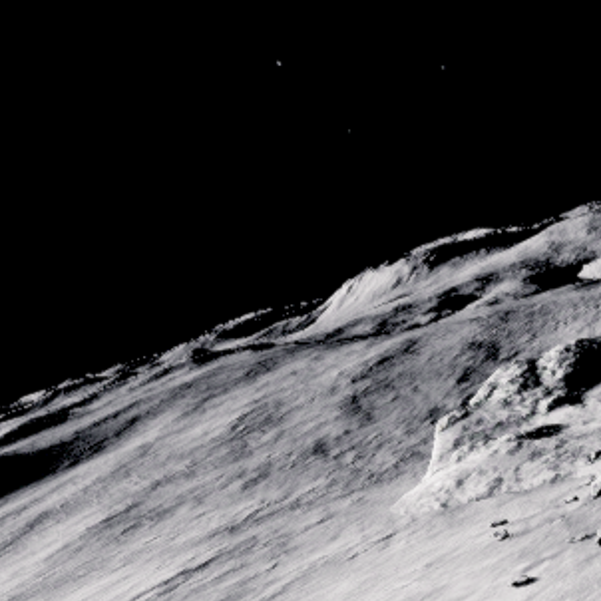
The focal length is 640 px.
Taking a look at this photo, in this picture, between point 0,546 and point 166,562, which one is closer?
point 166,562

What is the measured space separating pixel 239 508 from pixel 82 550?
17.3 meters

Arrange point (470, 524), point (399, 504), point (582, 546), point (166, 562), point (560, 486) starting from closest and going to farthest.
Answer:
point (582, 546) → point (470, 524) → point (560, 486) → point (399, 504) → point (166, 562)

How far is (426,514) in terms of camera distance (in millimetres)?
28677

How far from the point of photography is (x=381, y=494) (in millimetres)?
38783

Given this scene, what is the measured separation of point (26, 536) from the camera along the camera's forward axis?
7331 cm

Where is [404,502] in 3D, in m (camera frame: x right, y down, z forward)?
(5.53, 10.92, 32.74)

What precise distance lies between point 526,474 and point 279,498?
24.3 meters

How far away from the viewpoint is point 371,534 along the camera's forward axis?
2837cm

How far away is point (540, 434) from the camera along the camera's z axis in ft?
108

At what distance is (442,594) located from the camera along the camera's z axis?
1530cm

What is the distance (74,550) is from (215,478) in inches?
595

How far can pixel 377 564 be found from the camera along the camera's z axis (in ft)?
72.1

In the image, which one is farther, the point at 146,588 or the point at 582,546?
the point at 146,588

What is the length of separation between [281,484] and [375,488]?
13.5m

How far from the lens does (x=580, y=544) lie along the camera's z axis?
49.2ft

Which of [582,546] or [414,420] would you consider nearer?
[582,546]

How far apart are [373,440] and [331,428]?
434 inches

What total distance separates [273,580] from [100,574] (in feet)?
75.7

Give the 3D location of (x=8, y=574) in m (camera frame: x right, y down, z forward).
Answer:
(-27.84, 26.56, 58.48)

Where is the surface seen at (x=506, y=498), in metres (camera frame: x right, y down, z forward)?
(8.79, 8.65, 26.47)

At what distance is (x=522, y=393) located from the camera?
43.8m

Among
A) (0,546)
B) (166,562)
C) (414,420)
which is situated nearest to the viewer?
(166,562)
